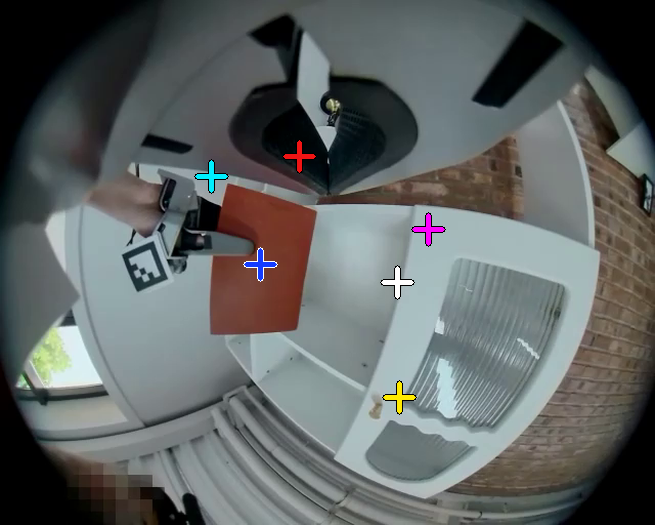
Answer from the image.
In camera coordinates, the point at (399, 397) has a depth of 184mm.
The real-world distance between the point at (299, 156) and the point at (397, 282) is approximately 436mm.
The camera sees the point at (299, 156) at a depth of 75mm.
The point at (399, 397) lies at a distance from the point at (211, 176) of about 1174mm.
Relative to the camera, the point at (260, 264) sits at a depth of 249mm.
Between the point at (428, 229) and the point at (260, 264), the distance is 256mm.
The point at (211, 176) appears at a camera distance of 692mm.
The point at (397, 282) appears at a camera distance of 433mm.
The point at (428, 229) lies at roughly 173mm from the camera.
